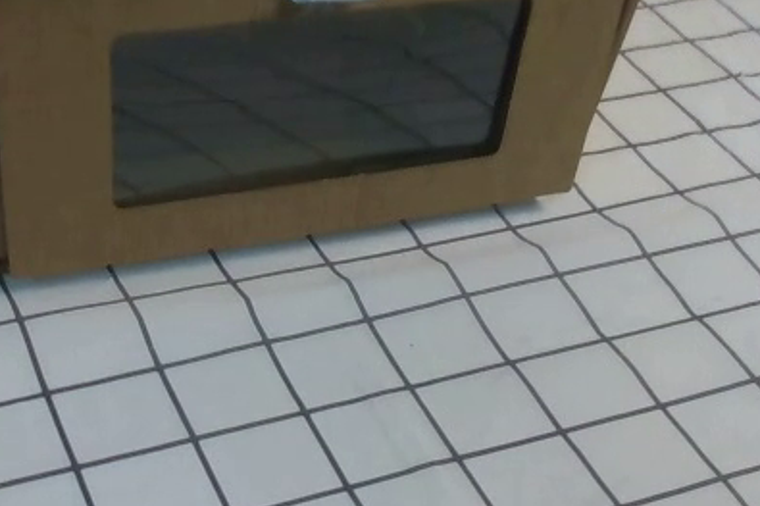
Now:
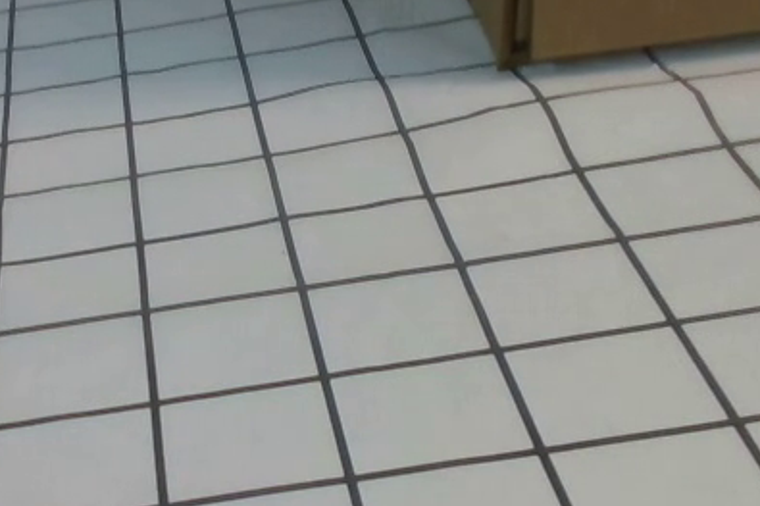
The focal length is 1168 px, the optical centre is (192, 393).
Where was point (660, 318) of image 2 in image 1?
out of view
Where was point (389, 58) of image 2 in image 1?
out of view
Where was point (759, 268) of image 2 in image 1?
[172, 495]
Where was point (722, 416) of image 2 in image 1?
out of view
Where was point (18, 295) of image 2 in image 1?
out of view
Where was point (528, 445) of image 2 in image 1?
out of view
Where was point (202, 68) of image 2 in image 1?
out of view
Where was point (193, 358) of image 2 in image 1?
out of view
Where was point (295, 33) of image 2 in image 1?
out of view
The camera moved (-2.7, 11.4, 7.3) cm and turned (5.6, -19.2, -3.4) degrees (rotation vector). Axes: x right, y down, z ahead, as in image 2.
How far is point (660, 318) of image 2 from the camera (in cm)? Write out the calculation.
Match in image 1: out of view, so can't triangulate
Depth ≈ 31.1 cm
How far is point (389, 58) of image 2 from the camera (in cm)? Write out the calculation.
Match in image 1: out of view, so can't triangulate
Depth ≈ 43.2 cm
